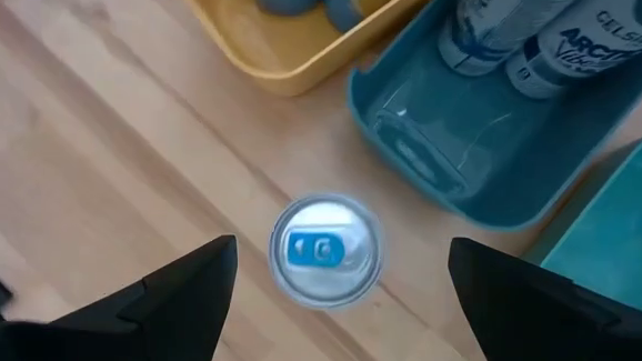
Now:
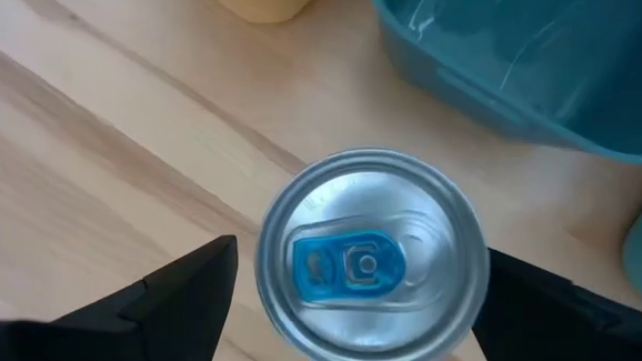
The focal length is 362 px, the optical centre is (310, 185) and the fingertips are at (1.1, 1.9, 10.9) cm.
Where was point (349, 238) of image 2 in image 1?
[318, 235]
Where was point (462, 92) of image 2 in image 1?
[400, 169]
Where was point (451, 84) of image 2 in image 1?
[394, 163]
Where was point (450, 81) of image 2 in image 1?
[393, 161]
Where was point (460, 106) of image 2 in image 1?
[403, 177]
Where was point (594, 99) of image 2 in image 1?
[490, 189]
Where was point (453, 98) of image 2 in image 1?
[398, 171]
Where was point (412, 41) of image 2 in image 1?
[369, 135]
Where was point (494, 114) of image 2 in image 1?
[420, 187]
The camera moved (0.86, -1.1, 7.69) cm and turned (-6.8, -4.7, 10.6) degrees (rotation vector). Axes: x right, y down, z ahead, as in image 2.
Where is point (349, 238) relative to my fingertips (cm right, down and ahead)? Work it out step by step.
Same point in image 1: (318, 235)
Lens distortion: small
Without the rotation = (318, 235) rotated by (6.8, 4.7, -10.6) degrees = (353, 187)
Disparity in y = 187 - 238 = -51 px
Pixels from centre = 187 - 185 = 2 px
Depth = (focal length * move down - pixels from centre * move ahead) / disparity = (362 * (-1.1) - 2 * 7.69) / (-51) = (-398.2 - 15.38) / (-51) = -413.58 / (-51) = 8.1 cm
Right of the camera = (x - centre x) * depth / focal length = (349 - 310) * 8.1 / 362 = 0.9 cm
Down from the camera = (y - centre y) * depth / focal length = (238 - 185) * 8.1 / 362 = 1.2 cm
From the fingertips = (right, down, depth) - fingertips = (0.9, 1.2, 8.1) - (1.1, 1.9, 10.9) = (-0.2, -0.7, -2.8) cm
Between the fingers? maybe
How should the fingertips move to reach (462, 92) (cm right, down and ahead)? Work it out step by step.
Same point in image 1: (400, 169)
Lens distortion: small
Without the rotation = (400, 169) rotated by (6.8, 4.7, -10.6) degrees = (425, 105)
Disparity in x = 425 - 462 = -37 px
Pixels from centre = 425 - 310 = 115 px
Depth = (focal length * move right - pixels from centre * move ahead) / disparity = (362 * 0.86 - 115 * 7.69) / (-37) = (311.32 - 884.35) / (-37) = -573.03 / (-37) = 15.5 cm
Right of the camera = (x - centre x) * depth / focal length = (462 - 310) * 15.5 / 362 = 6.5 cm
Down from the camera = (y - centre y) * depth / focal length = (92 - 185) * 15.5 / 362 = -4.0 cm
From the fingertips = (right, down, depth) - fingertips = (6.5, -4.0, 15.5) - (1.1, 1.9, 10.9) = (5.4, -5.9, 4.6) cm
Between the fingers? no
